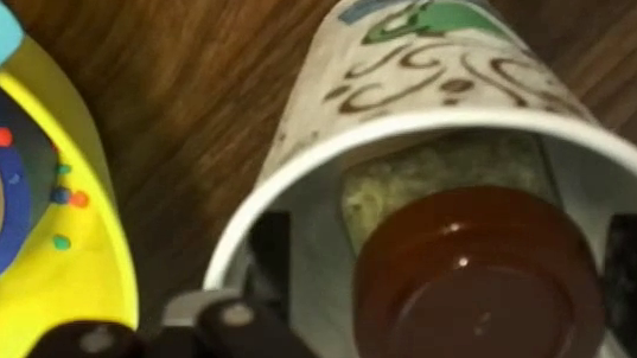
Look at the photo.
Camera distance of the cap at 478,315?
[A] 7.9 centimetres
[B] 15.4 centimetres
B
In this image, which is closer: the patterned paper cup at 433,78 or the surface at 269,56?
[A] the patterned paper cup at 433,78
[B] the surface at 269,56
A
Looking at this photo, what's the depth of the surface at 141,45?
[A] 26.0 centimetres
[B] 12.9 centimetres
A
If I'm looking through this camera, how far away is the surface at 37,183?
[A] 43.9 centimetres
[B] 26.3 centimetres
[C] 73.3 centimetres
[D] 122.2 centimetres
B
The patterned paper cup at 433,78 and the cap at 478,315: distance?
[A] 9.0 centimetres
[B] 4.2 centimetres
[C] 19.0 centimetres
B
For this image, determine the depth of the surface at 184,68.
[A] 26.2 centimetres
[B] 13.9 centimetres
A
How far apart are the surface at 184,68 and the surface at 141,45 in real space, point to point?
1.4 centimetres
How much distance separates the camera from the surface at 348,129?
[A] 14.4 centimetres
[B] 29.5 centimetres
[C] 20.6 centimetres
A
